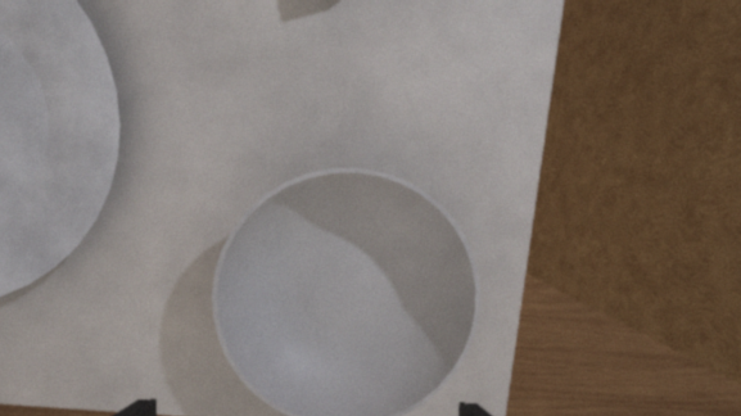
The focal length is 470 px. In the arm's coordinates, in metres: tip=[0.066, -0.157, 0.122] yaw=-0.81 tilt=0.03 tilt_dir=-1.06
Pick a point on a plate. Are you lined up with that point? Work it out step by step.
Plate: pixel (10, 141)
Spot straight below the gripper: (316, 282)
Offset right in the picture ≈ -0.210 m
Offset up in the picture ≈ 0.100 m
Picture right, in the arm's axes = (cos(yaw), sin(yaw)) = (cos(-0.81), sin(-0.81)) = (0.689, -0.724)
Picture up, in the arm's axes = (-sin(yaw), cos(yaw)) = (0.724, 0.689)
Move = offset right × picture right + offset up × picture up = -0.210 × (0.689, -0.724) + 0.100 × (0.724, 0.689) = (-0.072, 0.221) m
Target = tip + move = (0.066, -0.157) + (-0.072, 0.221) = (-0.006, 0.064) m
Length of the move = √((-0.072)² + 0.221²) = 0.232 m
Lined up (within 0.02 m)? 0.232 ≥ 0.02, so no
